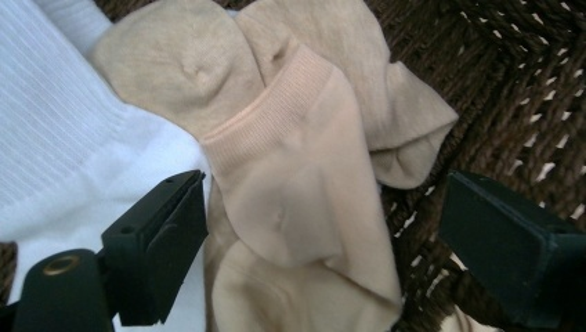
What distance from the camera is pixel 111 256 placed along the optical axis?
0.063 meters

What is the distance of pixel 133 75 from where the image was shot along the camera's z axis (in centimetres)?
12.1

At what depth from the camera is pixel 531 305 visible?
0.202 feet

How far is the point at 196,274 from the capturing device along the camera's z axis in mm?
130

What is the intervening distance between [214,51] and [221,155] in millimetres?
45

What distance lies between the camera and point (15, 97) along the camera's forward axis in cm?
11.1

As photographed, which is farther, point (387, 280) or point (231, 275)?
point (231, 275)

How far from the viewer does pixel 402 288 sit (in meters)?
0.125

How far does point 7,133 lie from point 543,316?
17.2 centimetres

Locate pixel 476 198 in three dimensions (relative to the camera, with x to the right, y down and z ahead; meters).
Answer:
(0.048, 0.008, 0.078)

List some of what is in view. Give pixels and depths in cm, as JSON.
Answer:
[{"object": "white sock", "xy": [62, 159], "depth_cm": 11.9}]

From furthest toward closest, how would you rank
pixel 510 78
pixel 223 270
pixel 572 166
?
pixel 510 78, pixel 223 270, pixel 572 166

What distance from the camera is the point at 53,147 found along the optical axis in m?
0.117

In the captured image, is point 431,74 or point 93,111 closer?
point 93,111

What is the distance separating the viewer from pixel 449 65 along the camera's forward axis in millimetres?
179

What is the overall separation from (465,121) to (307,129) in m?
0.106

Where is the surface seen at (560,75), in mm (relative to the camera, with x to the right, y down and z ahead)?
(123, -42, 137)
